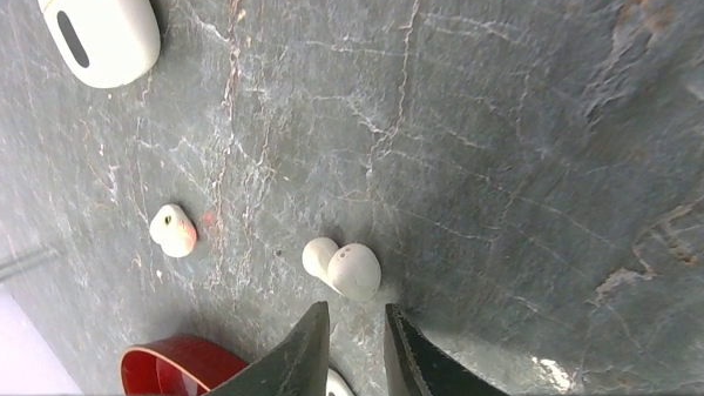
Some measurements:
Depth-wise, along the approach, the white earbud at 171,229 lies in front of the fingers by six centimetres.
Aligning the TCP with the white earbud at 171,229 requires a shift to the left.
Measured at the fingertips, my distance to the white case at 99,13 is thirteen centimetres.
